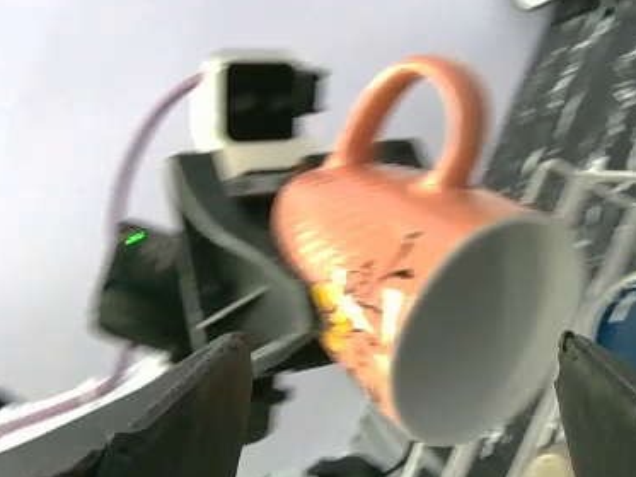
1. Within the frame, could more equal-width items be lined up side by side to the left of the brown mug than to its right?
yes
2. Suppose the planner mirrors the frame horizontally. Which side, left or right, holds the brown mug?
left
